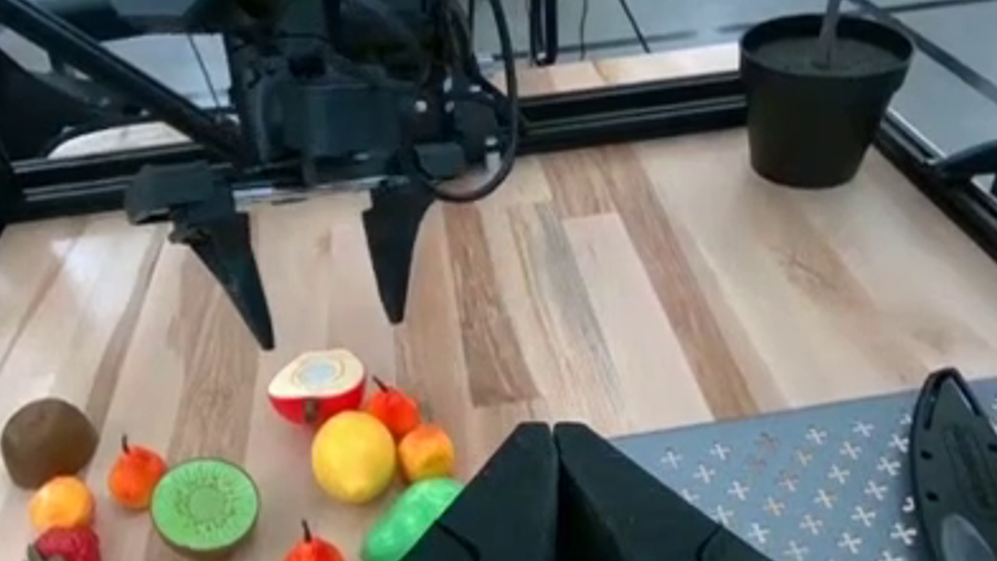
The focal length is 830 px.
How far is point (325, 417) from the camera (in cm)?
45.5
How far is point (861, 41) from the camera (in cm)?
62.0
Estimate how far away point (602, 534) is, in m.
0.07
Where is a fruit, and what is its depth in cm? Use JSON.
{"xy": [353, 448], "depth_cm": 41.5}
